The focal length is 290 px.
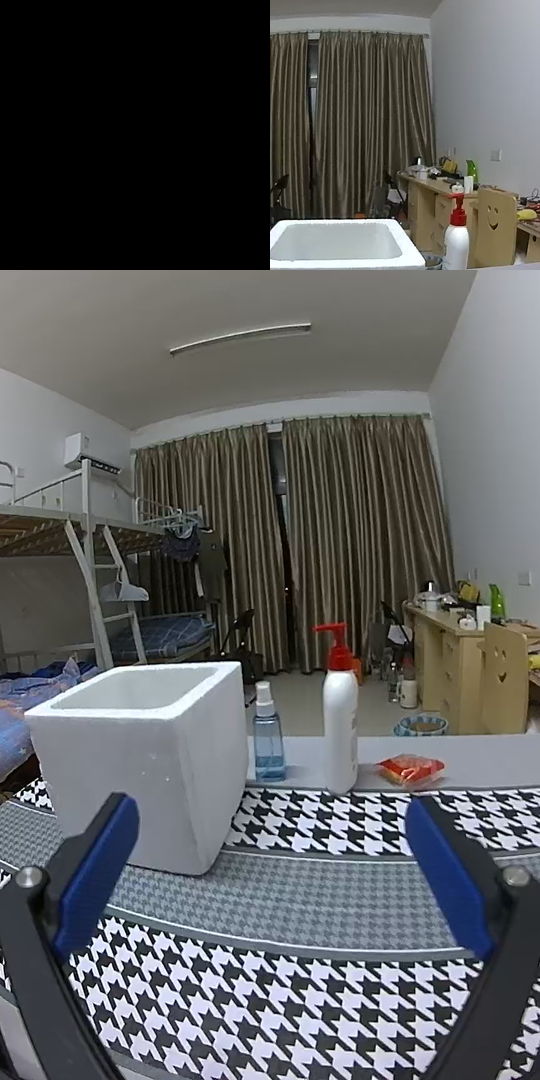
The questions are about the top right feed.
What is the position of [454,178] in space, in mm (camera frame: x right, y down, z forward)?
(504, 430, 2886)

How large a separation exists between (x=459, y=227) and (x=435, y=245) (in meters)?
1.95

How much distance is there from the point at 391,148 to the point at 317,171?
105.2cm

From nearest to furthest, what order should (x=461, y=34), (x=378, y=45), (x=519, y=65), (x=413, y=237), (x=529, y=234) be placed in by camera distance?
(x=529, y=234), (x=519, y=65), (x=413, y=237), (x=461, y=34), (x=378, y=45)

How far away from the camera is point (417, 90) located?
4112 millimetres

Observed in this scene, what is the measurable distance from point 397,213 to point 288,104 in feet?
6.78

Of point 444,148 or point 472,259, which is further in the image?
point 444,148

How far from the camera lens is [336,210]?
3.72 meters

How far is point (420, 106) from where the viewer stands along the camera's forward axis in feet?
13.44

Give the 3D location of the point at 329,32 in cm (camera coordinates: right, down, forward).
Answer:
(-102.3, -152.6, 390.4)

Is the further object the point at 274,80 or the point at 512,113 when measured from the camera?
the point at 274,80

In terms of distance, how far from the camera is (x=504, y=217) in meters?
1.21

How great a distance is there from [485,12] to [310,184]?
3.05 meters

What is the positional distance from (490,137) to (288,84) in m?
2.72

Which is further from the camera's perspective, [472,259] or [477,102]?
[477,102]

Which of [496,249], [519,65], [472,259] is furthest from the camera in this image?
[519,65]

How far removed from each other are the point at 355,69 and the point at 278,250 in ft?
12.59

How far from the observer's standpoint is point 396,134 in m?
4.00

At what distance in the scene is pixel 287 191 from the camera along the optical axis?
141.00 inches

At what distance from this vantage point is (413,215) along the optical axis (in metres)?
2.88

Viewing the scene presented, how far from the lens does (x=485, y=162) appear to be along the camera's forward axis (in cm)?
263.3

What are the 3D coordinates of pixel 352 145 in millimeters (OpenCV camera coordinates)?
(-706, 135, 3826)

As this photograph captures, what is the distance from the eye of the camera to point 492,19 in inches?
97.51
